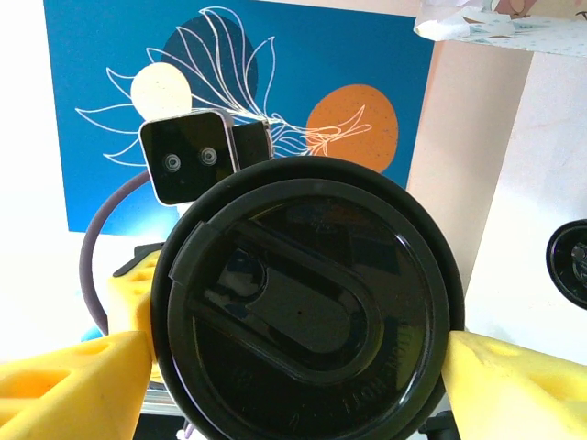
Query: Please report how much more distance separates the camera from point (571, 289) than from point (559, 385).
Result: Estimated 0.301 meters.
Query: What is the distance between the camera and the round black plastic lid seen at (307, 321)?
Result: Roughly 0.089 meters.
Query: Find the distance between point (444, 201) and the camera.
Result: 0.647 meters from the camera.
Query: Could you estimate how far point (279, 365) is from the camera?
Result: Depth: 0.089 meters.
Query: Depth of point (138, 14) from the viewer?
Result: I'd estimate 0.544 meters.
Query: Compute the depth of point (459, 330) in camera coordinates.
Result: Maybe 0.090 meters.
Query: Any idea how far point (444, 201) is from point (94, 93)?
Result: It's about 0.623 meters.
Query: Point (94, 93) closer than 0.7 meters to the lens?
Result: yes
